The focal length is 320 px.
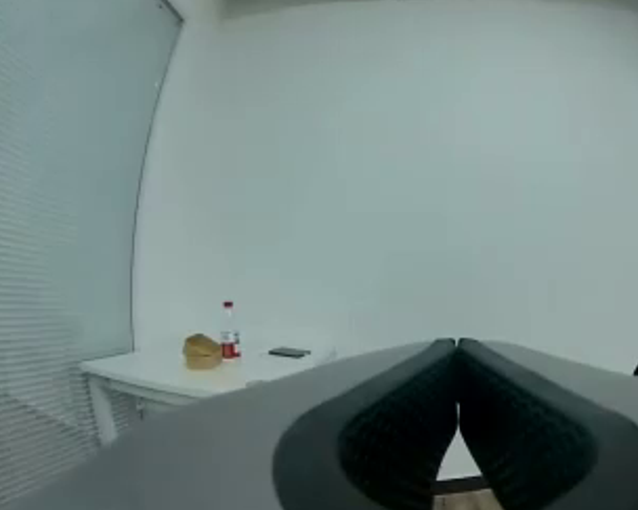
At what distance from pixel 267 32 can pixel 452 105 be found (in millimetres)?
1204

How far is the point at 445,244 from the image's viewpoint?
4.332 feet

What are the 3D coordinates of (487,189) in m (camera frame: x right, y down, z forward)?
(0.746, -0.278, 1.266)

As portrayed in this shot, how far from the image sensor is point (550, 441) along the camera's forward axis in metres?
0.060

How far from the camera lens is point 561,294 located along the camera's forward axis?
115.3 centimetres

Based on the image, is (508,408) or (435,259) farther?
(435,259)

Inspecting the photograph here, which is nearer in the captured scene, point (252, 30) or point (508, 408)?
point (508, 408)

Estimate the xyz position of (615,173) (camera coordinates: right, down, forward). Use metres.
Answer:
(1.429, -0.347, 1.055)

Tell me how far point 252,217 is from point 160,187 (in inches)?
18.59

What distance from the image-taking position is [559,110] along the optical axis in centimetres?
114.9

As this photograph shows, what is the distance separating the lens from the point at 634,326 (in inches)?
40.36

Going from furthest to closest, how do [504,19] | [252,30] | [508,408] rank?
[252,30] → [504,19] → [508,408]

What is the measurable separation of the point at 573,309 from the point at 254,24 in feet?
7.802

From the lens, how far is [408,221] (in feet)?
4.501

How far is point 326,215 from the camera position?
58.35 inches

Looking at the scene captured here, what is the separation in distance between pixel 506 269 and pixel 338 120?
1076mm

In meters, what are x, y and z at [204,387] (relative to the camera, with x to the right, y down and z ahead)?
(-0.348, 0.388, 0.992)

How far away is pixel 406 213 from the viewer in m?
1.375

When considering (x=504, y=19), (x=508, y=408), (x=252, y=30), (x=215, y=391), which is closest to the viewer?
(x=508, y=408)

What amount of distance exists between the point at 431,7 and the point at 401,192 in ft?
3.754

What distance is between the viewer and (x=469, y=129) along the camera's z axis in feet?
4.259

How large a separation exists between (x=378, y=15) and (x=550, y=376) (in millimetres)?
1981

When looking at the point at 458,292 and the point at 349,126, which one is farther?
the point at 349,126
